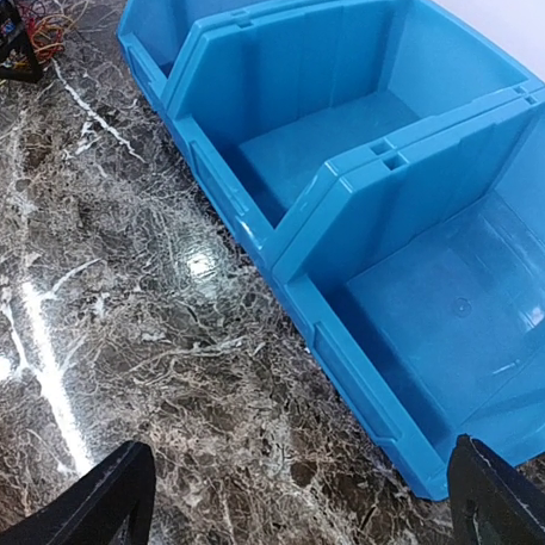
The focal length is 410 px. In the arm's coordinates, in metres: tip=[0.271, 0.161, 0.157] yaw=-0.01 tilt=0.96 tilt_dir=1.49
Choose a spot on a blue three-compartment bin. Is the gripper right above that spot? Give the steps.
Blue three-compartment bin: pixel (463, 252)
Spot straight below the gripper: (277, 469)
Gap right in the picture ≈ 0.139 m
Gap up in the picture ≈ 0.152 m
Picture right, in the arm's axes = (cos(yaw), sin(yaw)) = (cos(-0.01), sin(-0.01)) = (1.000, -0.010)
Picture up, in the arm's axes = (-sin(yaw), cos(yaw)) = (0.010, 1.000)
Move = gap right × picture right + gap up × picture up = 0.139 × (1.000, -0.010) + 0.152 × (0.010, 1.000) = (0.141, 0.151) m
Goal = tip + move = (0.271, 0.161) + (0.141, 0.151) = (0.412, 0.312) m
Length of the move = √(0.141² + 0.151²) = 0.207 m
Lined up (within 0.02 m)? 0.207 ≥ 0.02, so no
